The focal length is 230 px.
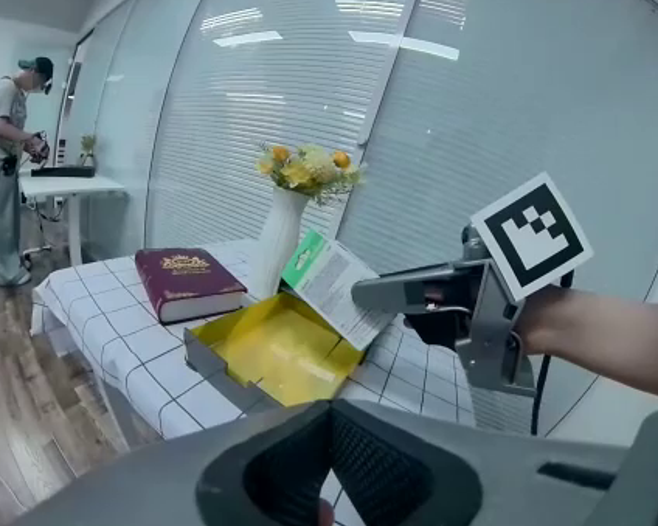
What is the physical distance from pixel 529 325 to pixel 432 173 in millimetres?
598

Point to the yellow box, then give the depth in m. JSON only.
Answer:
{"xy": [277, 348], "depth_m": 0.357}

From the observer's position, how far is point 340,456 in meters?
0.085

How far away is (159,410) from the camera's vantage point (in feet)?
0.643

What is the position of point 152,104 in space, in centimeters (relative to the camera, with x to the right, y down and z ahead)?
(-95.1, -89.5, 99.1)

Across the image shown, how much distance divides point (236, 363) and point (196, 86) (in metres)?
1.226

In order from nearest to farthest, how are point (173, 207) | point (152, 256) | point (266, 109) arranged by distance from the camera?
point (152, 256) < point (266, 109) < point (173, 207)

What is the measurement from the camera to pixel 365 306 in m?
0.222

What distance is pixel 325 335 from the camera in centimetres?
43.1

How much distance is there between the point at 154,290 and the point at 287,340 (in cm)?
24.0

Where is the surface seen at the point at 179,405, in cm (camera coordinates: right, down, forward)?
(-17.0, 15.8, 20.8)

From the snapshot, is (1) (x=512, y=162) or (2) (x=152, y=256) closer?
(2) (x=152, y=256)

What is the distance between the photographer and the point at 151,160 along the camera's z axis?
41.19 inches

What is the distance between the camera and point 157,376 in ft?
0.756

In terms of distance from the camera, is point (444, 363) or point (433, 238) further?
point (433, 238)

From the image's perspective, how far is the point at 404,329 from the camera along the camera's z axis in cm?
56.6

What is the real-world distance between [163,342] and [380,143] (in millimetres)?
735

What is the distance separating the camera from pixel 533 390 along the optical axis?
143mm
